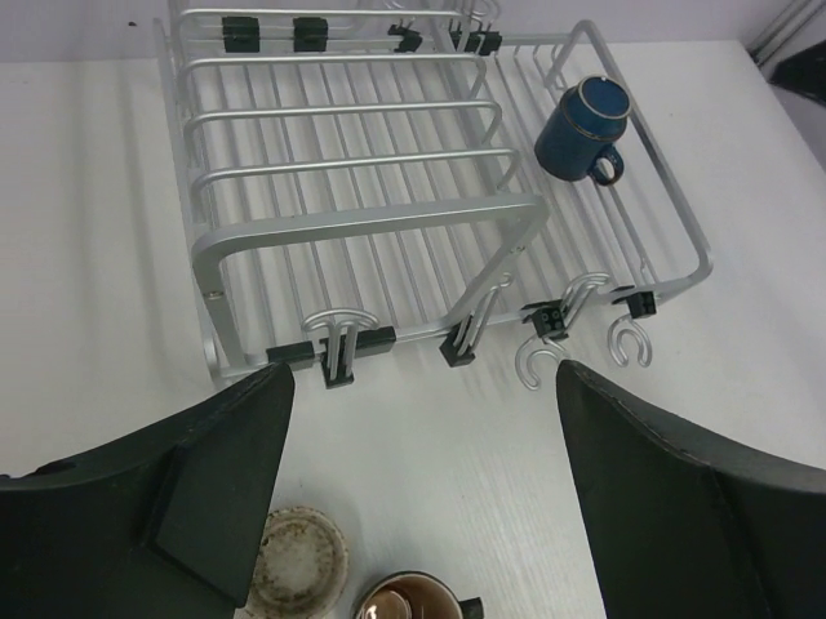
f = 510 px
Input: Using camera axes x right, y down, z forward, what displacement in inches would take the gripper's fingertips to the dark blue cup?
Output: (5.7, -7.2, 11.0)
